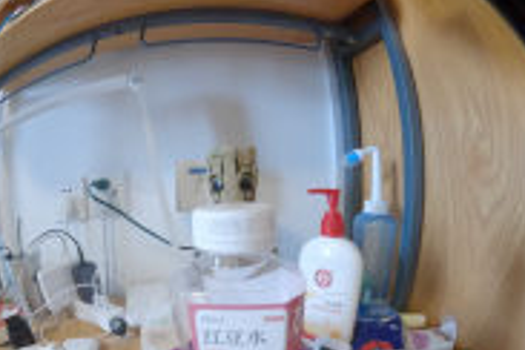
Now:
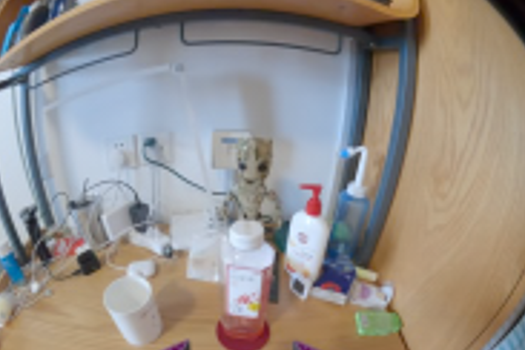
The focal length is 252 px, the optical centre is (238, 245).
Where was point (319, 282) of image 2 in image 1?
[357, 345]
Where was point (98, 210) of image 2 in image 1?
[35, 265]
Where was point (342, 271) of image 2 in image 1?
[382, 322]
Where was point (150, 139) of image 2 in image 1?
[102, 180]
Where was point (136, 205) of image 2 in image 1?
[80, 263]
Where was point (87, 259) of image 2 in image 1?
[17, 327]
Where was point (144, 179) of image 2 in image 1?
[95, 235]
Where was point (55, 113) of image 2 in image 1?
[10, 149]
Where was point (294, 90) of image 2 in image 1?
[273, 111]
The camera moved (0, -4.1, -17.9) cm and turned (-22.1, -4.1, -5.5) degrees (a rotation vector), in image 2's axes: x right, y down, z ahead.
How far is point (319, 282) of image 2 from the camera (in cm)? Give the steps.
In image 1: (357, 345)
Lens distortion: too large to triangulate
Depth ~ 45.5 cm
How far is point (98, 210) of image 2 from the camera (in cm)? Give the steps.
In image 1: (35, 265)
Lens distortion: too large to triangulate
Depth ~ 49.9 cm
